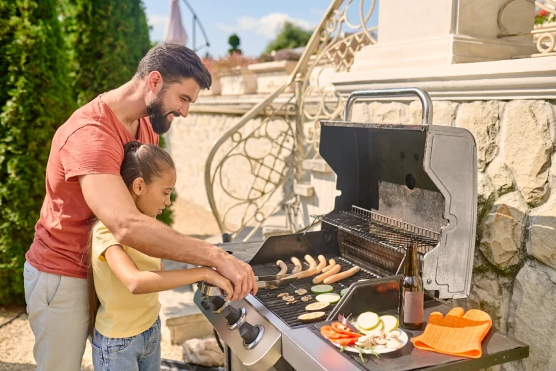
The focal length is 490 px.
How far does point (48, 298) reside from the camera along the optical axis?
2126 mm

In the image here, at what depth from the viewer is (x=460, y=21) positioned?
2.79 m

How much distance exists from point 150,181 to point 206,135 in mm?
7864

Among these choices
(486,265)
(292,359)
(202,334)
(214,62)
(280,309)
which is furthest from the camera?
(214,62)

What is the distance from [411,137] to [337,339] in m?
1.06

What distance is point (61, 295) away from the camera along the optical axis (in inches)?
83.3

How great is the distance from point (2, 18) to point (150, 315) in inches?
154

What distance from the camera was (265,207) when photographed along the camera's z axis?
7363 mm

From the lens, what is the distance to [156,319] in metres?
2.19

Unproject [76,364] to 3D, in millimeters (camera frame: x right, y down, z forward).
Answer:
(-909, 808, 2194)

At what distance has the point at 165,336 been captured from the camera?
436 cm

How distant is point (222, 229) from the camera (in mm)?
4700

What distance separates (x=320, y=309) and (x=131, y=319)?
80cm

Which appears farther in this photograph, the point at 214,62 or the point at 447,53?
the point at 214,62

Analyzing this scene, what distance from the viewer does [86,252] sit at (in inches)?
83.5

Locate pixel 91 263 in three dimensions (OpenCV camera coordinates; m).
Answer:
(-0.78, 0.33, 2.04)

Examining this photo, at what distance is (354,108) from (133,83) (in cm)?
179

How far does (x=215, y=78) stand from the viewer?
1157 cm

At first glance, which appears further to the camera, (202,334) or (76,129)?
(202,334)

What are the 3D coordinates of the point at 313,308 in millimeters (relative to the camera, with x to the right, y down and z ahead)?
(151, 521, 2060)

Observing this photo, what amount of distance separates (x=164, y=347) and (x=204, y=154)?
599 cm

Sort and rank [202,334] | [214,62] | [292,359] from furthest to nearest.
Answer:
[214,62], [202,334], [292,359]

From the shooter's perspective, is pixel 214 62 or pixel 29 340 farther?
pixel 214 62
